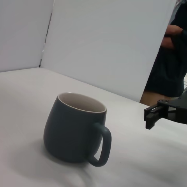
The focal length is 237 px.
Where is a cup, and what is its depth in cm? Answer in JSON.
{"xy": [74, 127], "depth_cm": 34.2}
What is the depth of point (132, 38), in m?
0.796
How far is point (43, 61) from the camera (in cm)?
91.2
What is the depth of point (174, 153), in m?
0.510
